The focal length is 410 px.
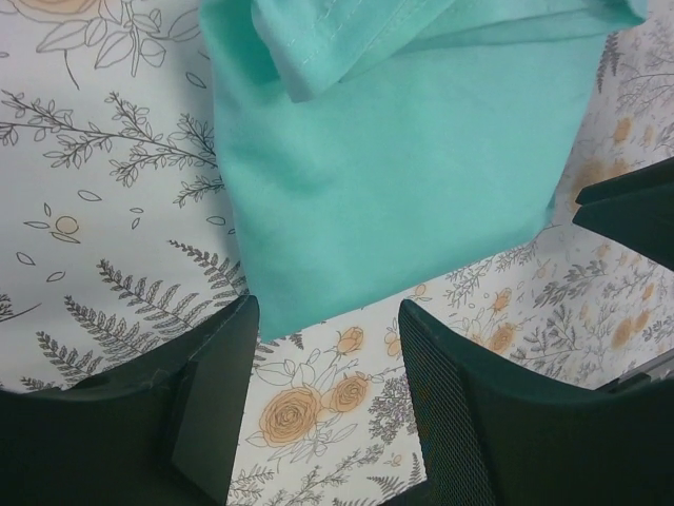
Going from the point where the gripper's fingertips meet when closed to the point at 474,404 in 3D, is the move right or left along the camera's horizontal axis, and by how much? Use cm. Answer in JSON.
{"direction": "right", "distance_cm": 2.6}

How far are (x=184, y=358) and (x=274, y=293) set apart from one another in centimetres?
10.4

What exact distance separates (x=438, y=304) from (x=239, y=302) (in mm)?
182

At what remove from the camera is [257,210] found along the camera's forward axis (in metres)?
0.172

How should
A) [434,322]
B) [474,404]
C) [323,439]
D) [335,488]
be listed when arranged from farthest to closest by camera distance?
[335,488] → [323,439] → [434,322] → [474,404]

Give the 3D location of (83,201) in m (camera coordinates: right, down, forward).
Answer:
(-0.095, -0.021, 0.159)

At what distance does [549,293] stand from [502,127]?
18.3 centimetres

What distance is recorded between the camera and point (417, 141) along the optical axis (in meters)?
0.207

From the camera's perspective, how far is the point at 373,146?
0.194m

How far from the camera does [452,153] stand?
21.9 centimetres

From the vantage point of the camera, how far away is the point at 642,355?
0.509m

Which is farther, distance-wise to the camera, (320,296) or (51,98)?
(320,296)

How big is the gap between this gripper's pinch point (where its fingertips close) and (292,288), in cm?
4.6

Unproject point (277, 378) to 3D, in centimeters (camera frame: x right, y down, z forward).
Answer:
(-2.9, 6.9, 23.3)

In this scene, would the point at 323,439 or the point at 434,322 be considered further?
the point at 323,439

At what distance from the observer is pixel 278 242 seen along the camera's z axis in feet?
0.589

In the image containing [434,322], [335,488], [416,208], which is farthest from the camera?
[335,488]

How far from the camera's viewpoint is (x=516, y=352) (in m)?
0.354

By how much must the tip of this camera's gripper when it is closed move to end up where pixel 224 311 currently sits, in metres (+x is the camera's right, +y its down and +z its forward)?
(-0.030, -0.001, -0.023)

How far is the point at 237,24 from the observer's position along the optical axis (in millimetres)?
139

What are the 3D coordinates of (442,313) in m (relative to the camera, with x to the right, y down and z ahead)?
(0.080, 0.040, 0.288)

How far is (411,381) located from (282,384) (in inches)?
5.08

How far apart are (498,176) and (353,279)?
0.108 metres

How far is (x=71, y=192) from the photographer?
15.6 centimetres

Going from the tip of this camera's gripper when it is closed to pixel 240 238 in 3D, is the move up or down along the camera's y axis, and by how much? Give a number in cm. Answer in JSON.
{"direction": "up", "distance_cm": 2.6}

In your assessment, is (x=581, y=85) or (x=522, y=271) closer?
(x=581, y=85)

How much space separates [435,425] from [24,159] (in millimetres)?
161
